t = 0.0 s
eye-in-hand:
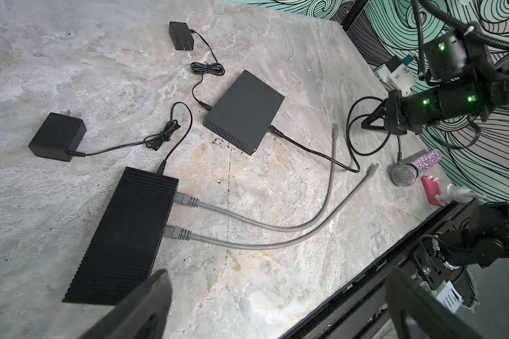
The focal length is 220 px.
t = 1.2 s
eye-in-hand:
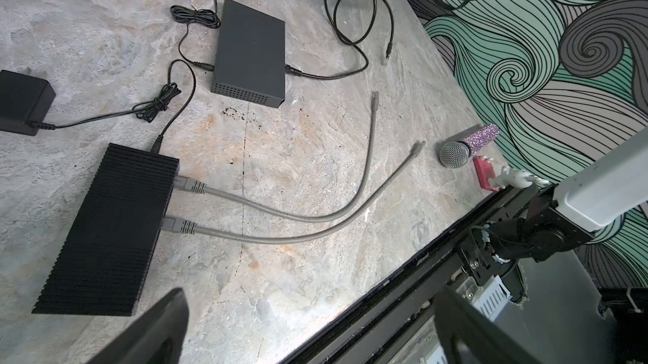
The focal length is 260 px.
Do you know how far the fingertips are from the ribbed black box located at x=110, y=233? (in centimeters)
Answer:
22.6
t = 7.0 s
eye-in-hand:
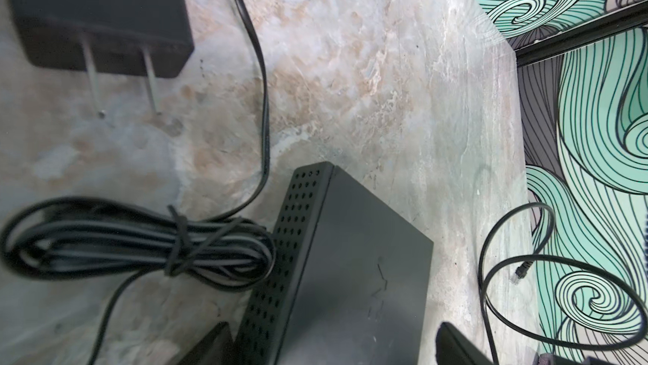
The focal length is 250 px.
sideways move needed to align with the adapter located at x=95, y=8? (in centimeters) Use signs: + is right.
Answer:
-5.6
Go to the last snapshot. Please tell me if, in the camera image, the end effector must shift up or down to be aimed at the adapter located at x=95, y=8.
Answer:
up
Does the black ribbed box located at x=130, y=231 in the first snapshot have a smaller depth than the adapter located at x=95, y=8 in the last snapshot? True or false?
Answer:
False
